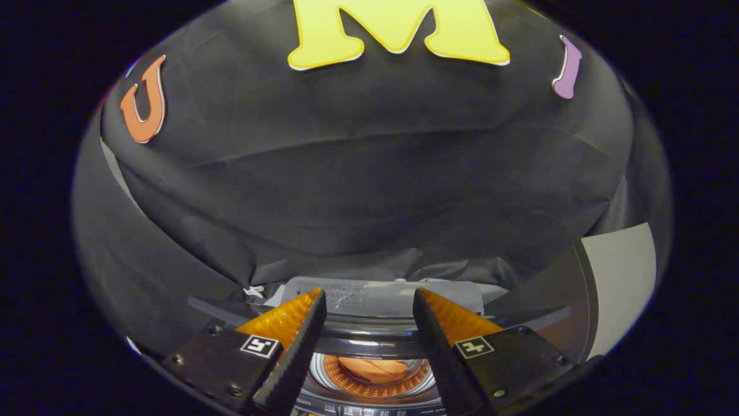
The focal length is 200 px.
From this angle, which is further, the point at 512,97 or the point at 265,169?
the point at 265,169

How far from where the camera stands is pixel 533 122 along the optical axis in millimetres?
313

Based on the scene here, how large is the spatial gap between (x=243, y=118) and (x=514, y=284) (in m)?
1.292

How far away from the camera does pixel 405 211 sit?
0.585m

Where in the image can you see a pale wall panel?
(622, 280)

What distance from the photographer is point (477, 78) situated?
0.251 metres

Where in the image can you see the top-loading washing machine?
[369, 346]

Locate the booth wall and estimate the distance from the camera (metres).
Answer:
(369, 173), 0.453 metres

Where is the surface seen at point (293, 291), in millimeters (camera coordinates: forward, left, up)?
(307, 133, -166)

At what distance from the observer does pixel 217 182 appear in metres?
0.443

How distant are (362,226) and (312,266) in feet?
1.560

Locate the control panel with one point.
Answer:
(369, 414)

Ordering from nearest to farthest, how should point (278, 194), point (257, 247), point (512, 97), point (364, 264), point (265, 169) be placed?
1. point (512, 97)
2. point (265, 169)
3. point (278, 194)
4. point (257, 247)
5. point (364, 264)

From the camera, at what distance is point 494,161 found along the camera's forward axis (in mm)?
425

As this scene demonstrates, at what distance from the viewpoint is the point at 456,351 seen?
6.2 centimetres

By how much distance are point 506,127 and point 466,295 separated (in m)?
0.401

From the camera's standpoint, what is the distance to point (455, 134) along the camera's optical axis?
1.198 feet

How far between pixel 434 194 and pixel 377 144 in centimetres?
23.4

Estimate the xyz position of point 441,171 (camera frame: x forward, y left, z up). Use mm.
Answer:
(453, -168, 100)

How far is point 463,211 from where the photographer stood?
0.595m

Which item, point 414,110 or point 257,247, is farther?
point 257,247
